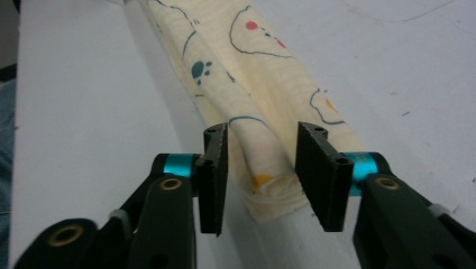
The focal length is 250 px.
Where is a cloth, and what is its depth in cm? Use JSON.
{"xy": [222, 43], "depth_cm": 17.3}
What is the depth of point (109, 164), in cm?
14.4
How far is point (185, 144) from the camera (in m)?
0.14
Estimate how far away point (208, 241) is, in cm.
11.4
